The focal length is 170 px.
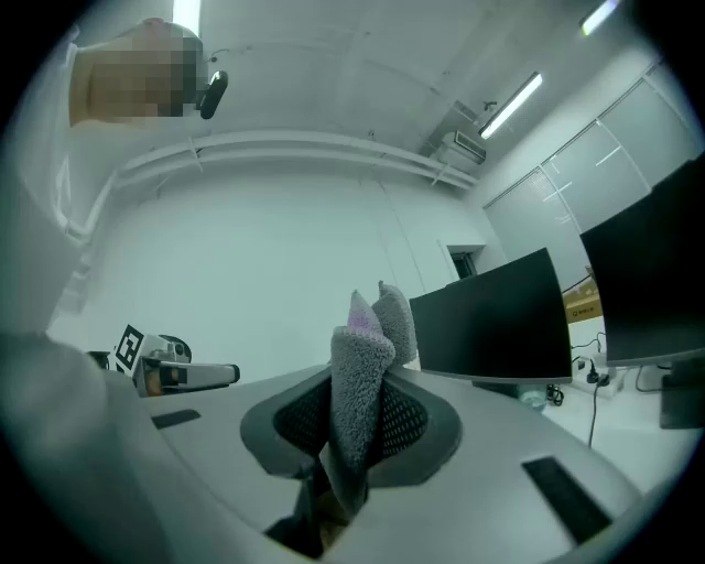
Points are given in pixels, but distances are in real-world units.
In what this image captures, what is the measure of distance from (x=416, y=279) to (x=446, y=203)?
1723 millimetres

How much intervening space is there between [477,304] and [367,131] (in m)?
2.58

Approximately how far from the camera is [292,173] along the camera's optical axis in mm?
1661

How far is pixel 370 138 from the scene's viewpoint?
1.94 metres

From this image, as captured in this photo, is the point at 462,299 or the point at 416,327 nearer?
the point at 462,299

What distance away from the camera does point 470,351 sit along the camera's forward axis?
1.440 ft

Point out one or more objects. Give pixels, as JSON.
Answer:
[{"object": "cloth", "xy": [369, 331]}]

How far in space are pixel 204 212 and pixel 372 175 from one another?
204.5 centimetres

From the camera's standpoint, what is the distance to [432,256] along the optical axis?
6.087 feet

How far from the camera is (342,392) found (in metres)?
0.08

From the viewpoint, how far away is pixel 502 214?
6.603 feet

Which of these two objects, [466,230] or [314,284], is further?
[466,230]

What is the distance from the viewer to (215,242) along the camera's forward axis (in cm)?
117.3

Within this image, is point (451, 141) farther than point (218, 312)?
Yes

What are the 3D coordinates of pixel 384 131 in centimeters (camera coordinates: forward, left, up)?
(191.5, -45.6, 217.8)

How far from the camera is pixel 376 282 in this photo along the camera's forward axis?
1.51m

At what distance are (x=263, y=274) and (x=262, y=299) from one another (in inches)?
7.76

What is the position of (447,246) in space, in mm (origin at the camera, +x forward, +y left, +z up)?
(2007, -1245, 464)
